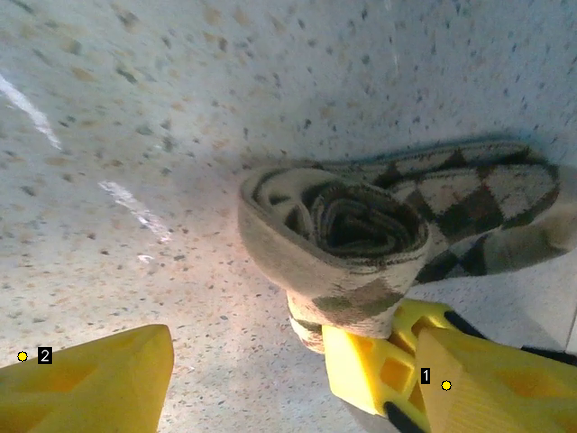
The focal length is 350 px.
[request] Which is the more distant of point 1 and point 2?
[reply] Point 2.
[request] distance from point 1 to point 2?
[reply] 154 mm.
